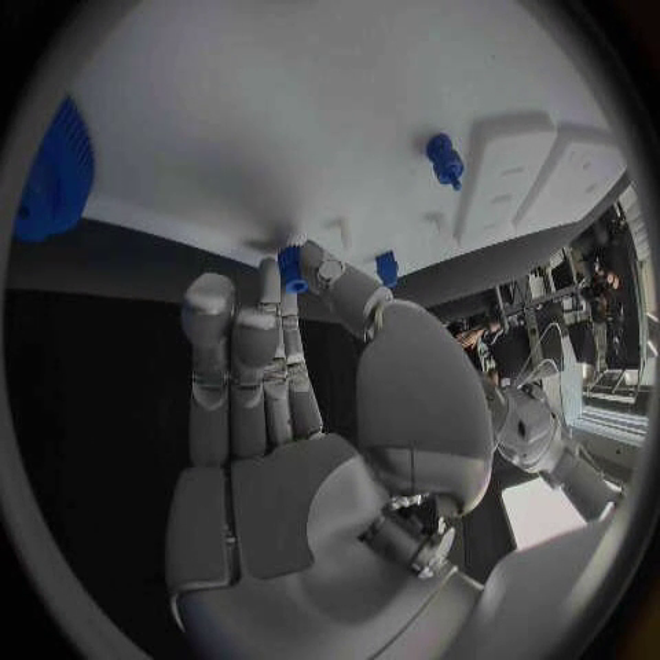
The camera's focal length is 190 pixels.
The surface at (318, 184) has a depth from the camera of nine centimetres.
Of the surface at (289, 121) and the surface at (469, 228), the more remote from the camera is the surface at (469, 228).
The surface at (410, 261) sits twenty centimetres from the camera.
The camera is separated from the surface at (299, 200) by nine centimetres.
